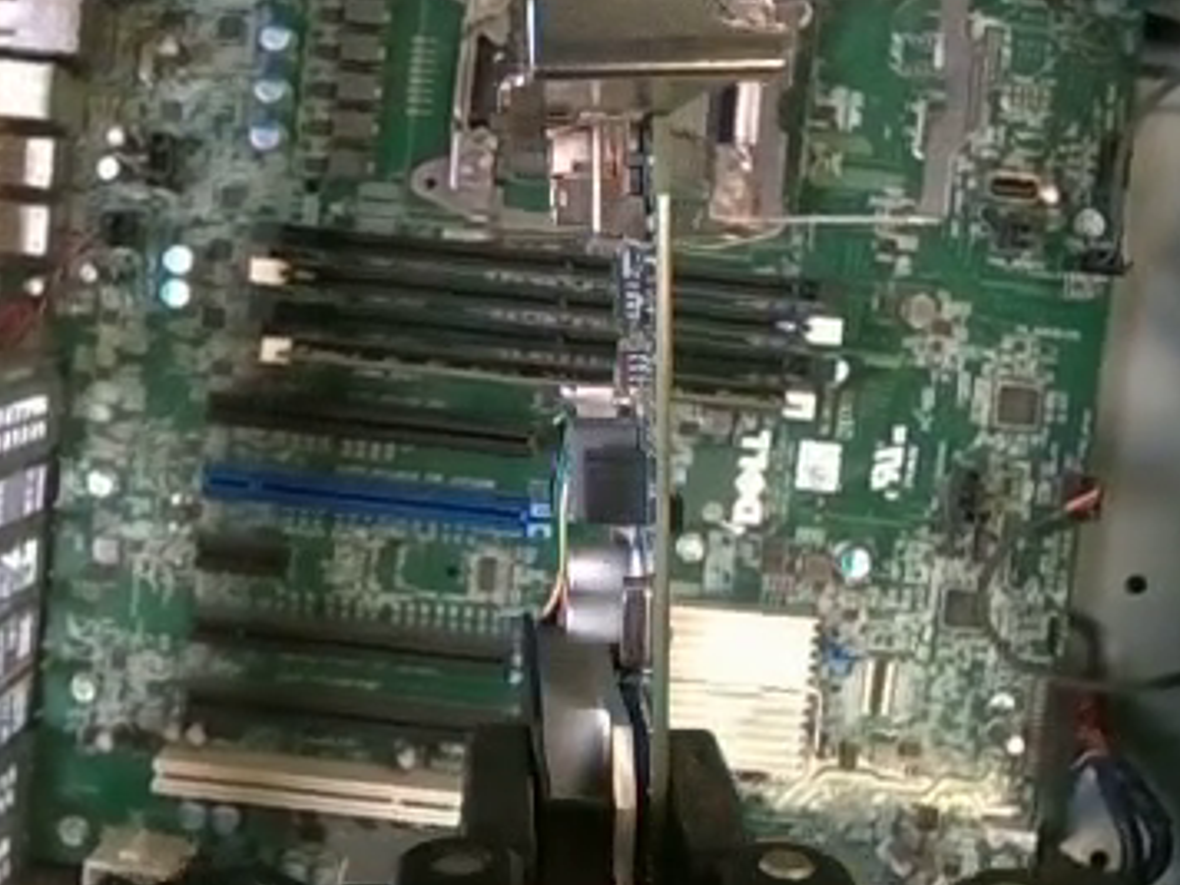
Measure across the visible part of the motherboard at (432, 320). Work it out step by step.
Physical size: about 28.6 cm
Opposite edges: (54, 287), (1094, 378)
Apparent size = sqrt((1094 - 54)^2 + (378 - 287)^2) = 1044 px
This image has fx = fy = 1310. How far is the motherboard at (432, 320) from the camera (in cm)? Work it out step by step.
Depth = focal length * physical size / apparent size = 1310 * 28.6 / 1044 = 35.9 cm
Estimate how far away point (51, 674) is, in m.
0.368
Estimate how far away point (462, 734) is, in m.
0.359
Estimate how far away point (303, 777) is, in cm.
35.5
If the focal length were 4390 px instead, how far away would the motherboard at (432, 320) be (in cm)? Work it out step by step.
Depth = focal length * physical size / apparent size = 4390 * 28.6 / 1044 = 120.3 cm
